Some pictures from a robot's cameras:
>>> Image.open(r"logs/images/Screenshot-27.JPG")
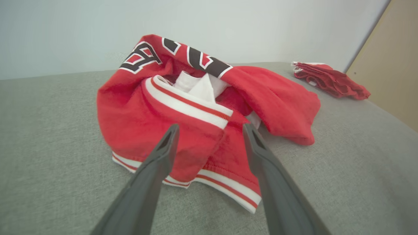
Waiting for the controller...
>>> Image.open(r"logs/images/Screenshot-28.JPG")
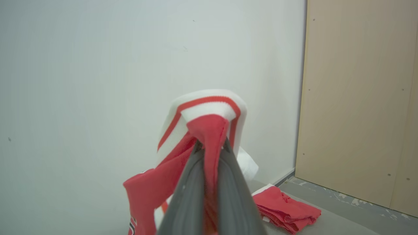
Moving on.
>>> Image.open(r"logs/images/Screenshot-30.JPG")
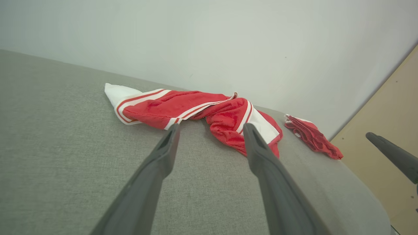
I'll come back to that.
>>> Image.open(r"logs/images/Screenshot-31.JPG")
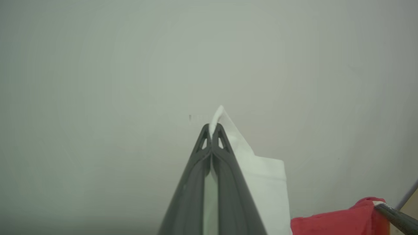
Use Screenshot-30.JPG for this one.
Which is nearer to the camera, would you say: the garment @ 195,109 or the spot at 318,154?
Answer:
garment @ 195,109
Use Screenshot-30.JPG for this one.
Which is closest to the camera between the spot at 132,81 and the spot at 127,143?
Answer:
spot at 127,143
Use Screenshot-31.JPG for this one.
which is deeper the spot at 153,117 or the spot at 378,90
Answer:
spot at 378,90
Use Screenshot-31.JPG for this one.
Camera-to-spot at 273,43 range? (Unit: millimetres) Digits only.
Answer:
366
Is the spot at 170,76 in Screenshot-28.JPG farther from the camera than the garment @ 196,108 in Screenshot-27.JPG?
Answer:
Yes.
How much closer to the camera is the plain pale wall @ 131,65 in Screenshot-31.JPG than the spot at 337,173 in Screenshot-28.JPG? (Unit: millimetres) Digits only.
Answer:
732
